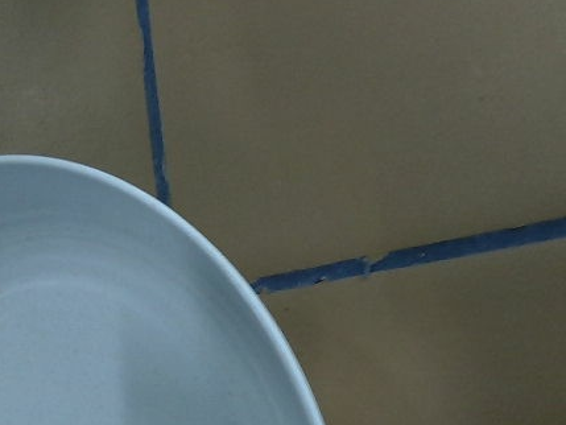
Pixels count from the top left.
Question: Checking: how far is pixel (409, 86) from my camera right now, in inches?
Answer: 13.2 inches

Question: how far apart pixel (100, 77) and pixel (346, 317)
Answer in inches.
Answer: 9.4 inches

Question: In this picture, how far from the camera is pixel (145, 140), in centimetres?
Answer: 40.0 centimetres

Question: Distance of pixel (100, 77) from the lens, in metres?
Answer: 0.424 metres

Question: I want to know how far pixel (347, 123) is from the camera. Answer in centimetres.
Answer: 34.5 centimetres

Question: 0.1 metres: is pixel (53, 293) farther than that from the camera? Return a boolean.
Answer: true

